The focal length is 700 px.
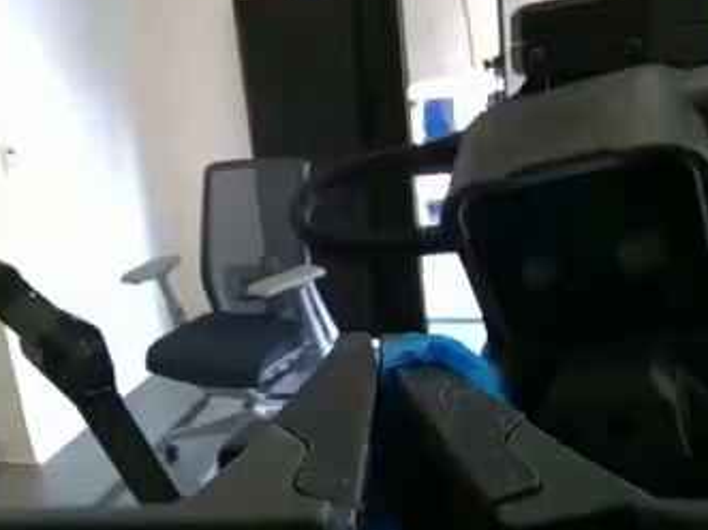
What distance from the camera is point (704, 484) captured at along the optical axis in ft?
0.441

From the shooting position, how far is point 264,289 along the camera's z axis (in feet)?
7.102

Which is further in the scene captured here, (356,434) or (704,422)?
(704,422)

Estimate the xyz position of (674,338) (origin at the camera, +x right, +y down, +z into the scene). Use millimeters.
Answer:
(66, 15, 145)

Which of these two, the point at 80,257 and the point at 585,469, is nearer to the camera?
the point at 585,469

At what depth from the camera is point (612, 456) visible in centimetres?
14.0

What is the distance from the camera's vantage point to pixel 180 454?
2.649 m

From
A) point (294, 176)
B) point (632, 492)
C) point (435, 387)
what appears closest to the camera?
point (632, 492)

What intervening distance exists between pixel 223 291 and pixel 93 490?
0.864 metres

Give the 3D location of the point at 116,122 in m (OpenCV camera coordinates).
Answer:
(-1.062, -0.635, 3.017)

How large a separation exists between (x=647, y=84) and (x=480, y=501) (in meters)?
0.105

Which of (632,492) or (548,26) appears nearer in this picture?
(632,492)

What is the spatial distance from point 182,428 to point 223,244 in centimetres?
82.9

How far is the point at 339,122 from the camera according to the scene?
10.477 ft

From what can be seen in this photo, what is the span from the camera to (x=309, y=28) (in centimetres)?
309.0

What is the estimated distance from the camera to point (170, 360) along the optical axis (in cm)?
235.9

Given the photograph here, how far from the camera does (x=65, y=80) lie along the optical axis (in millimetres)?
2729

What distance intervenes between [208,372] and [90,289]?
0.914m

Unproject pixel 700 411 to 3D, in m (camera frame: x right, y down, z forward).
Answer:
(0.069, 0.029, 0.142)

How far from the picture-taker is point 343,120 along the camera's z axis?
318.9 cm

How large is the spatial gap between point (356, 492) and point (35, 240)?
9.281 ft

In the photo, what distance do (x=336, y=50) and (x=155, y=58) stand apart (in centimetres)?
84.9

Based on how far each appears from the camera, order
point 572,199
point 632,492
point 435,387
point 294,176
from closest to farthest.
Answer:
point 632,492, point 435,387, point 572,199, point 294,176
